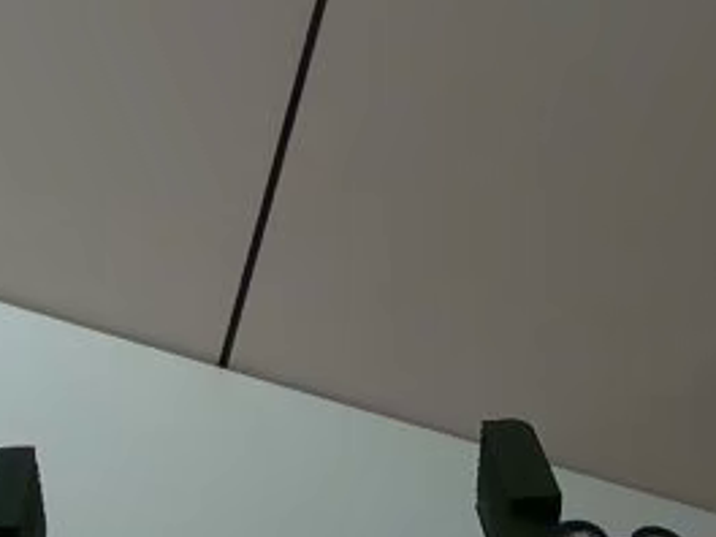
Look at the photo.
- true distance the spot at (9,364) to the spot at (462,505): 24.1 cm
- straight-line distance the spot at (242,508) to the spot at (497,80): 23.4 cm
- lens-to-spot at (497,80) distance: 50.4 cm
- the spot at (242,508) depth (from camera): 51.3 cm
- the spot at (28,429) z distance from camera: 50.8 cm
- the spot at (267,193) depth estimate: 54.6 cm
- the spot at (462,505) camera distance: 56.0 cm
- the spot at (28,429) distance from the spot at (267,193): 16.5 cm
